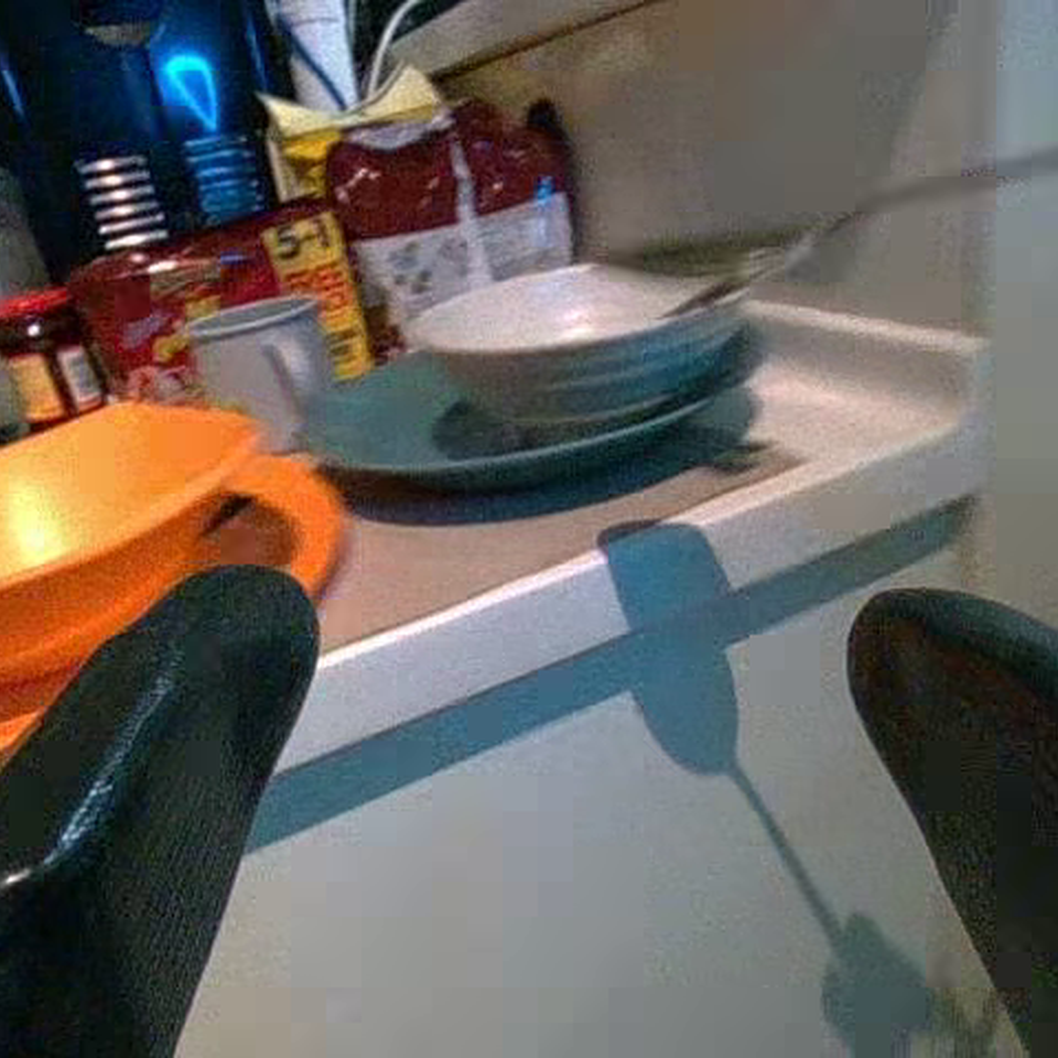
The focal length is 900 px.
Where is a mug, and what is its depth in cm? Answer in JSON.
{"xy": [261, 353], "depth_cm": 48.1}
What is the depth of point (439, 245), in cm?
59.1
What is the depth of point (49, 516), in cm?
38.3
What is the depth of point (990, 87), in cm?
31.2
